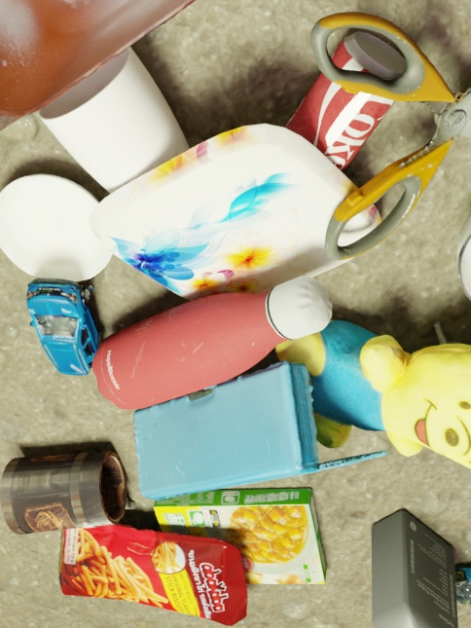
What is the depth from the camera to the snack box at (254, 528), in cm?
96.9
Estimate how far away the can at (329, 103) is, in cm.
63.1
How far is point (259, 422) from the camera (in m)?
0.758
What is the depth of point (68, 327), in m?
0.768
